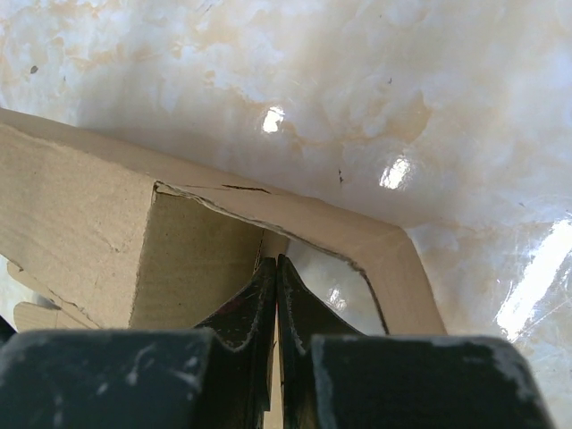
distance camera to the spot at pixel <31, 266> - 11.7 cm
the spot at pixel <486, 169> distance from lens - 13.5 cm
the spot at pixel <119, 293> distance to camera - 10.1 cm
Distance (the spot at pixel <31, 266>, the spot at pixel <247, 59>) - 13.1 cm
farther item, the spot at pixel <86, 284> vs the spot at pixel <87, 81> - the spot at pixel <87, 81>
